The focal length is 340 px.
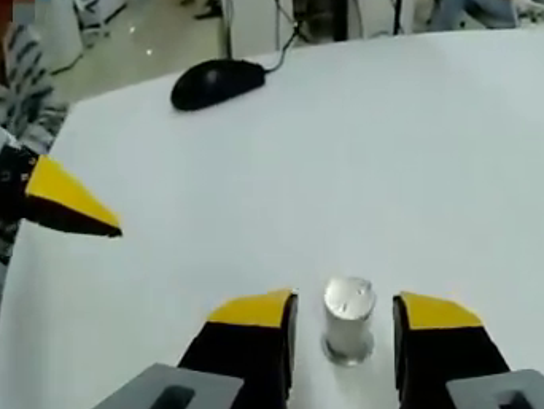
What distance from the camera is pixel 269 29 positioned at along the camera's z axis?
1857 millimetres

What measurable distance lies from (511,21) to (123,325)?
2.177 meters

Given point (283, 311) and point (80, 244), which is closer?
point (283, 311)

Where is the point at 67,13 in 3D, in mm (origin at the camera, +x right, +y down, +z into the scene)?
(-1973, -1569, 2289)

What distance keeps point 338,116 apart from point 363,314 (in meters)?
0.230

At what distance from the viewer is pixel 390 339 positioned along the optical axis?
6.51 inches

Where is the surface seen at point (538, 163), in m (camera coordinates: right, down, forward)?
(0.233, -0.028, 0.228)

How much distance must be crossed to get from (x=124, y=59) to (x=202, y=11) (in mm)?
1163

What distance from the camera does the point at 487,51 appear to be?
1.259 ft

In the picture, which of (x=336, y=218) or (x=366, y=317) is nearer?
(x=366, y=317)

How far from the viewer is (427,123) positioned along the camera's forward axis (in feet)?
0.934

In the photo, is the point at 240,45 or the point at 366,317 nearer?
the point at 366,317

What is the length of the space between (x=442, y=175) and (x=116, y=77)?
2615 millimetres

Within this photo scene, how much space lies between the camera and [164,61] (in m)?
2.356

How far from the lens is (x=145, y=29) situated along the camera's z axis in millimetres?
3081

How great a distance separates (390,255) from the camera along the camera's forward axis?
7.91 inches

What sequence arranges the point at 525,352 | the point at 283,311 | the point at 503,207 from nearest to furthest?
1. the point at 283,311
2. the point at 525,352
3. the point at 503,207

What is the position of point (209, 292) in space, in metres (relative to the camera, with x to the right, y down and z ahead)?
(-0.040, 0.055, 0.203)

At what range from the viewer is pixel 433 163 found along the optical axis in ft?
0.818

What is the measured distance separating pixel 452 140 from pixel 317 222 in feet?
0.488

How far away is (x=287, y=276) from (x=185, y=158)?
0.493 feet

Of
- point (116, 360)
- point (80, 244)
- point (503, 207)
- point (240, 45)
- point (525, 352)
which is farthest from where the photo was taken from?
point (240, 45)

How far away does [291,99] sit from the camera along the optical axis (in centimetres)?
34.0
